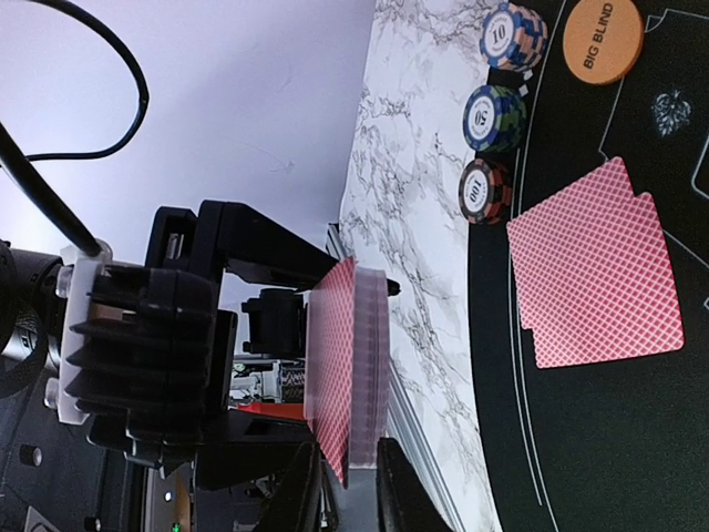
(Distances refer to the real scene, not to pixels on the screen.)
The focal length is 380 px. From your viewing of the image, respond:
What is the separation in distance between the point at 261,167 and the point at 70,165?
1.107 feet

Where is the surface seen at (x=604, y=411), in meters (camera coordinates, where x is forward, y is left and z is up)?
(0.135, -0.116, -0.066)

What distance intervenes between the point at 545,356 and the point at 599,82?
0.14m

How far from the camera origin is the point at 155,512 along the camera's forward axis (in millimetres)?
4095

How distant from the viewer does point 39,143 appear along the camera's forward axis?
47.3 centimetres

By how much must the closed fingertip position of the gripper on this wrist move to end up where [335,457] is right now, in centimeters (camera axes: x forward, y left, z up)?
(1.0, 0.4, -0.6)

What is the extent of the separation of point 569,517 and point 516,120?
0.698 ft

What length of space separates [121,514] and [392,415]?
5.12m

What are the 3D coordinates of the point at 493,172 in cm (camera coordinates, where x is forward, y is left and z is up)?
(20.5, -8.5, 5.2)

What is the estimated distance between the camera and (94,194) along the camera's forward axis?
55.4 cm

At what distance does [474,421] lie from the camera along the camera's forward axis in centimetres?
23.8

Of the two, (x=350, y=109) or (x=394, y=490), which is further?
(x=350, y=109)

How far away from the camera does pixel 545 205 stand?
179mm

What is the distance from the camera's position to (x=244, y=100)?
1.727 feet

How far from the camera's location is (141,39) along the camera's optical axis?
1.419 feet

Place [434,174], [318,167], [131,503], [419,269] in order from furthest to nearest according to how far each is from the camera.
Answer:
1. [131,503]
2. [318,167]
3. [419,269]
4. [434,174]

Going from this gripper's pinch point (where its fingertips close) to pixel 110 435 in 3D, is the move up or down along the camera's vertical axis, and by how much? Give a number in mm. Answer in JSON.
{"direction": "up", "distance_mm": 22}

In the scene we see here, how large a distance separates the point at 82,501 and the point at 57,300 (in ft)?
15.60

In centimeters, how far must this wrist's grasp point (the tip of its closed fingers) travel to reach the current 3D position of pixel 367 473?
42.5

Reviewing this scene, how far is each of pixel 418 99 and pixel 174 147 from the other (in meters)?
0.40

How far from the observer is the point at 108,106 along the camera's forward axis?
1.564ft

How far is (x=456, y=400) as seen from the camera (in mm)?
263

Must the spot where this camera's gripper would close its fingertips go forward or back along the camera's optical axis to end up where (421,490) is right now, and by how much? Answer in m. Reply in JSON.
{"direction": "back", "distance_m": 0.027}

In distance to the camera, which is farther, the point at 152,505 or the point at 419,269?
the point at 152,505

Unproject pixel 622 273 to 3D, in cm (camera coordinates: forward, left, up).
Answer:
(13.2, -11.7, -0.4)

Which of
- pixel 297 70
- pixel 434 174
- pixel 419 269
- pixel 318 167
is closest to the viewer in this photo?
pixel 434 174

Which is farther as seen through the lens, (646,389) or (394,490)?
(646,389)
